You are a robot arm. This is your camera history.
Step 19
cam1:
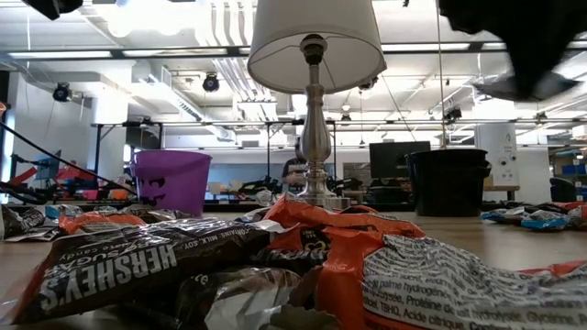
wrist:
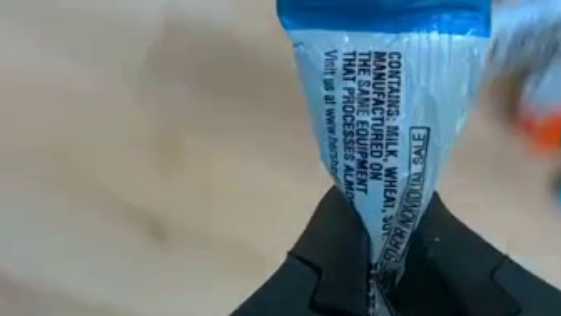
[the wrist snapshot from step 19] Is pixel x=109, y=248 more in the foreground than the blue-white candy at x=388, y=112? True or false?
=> false
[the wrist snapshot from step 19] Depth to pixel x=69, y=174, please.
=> It's roughly 24.8 cm from the lens.
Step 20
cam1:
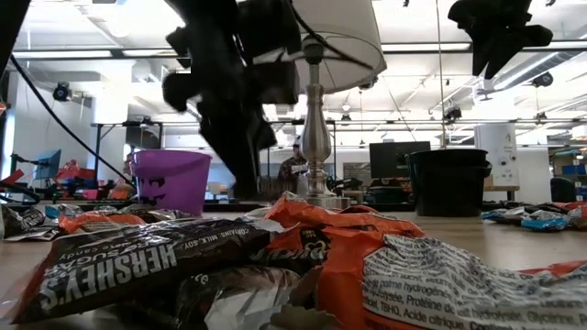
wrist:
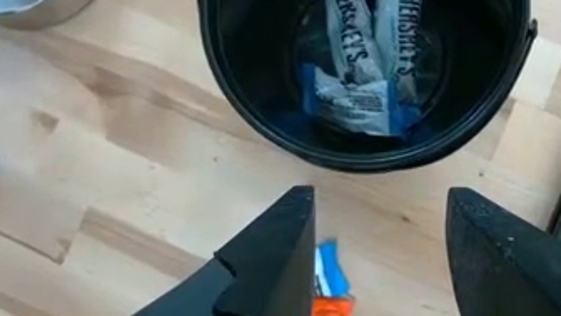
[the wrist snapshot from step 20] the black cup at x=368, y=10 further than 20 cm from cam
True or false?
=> true
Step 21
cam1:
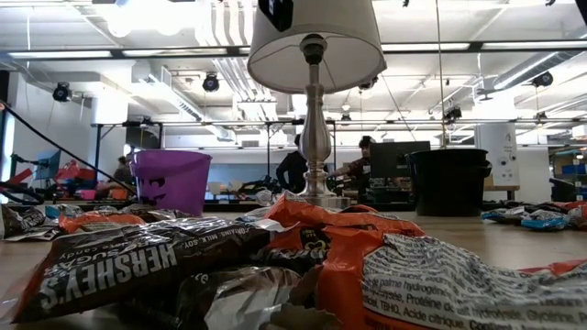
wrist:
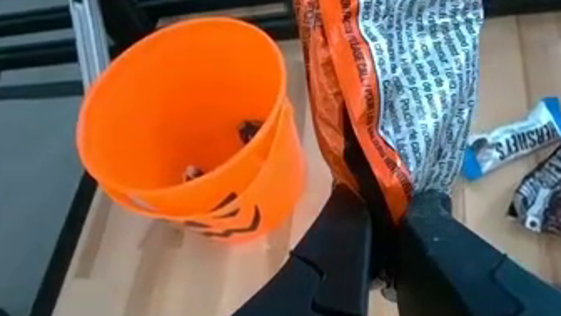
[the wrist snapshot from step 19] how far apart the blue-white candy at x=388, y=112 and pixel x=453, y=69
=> Just about 1.1 cm.
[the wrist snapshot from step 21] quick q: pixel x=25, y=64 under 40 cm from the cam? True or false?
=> false
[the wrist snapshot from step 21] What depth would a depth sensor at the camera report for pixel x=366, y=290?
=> I'd say 7.0 cm.
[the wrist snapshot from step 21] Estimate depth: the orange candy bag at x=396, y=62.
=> Depth: 9.5 cm.
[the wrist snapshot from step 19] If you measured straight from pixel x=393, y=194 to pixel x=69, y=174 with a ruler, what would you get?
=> Roughly 19.8 cm in a straight line.
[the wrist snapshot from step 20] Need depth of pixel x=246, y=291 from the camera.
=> I'd say 6.8 cm.
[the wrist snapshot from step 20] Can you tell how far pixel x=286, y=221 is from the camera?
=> The camera is 8.9 cm from pixel x=286, y=221.
